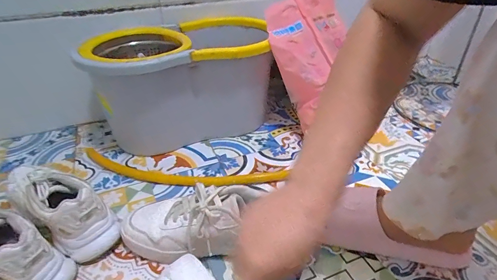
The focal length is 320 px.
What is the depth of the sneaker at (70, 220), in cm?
54.2
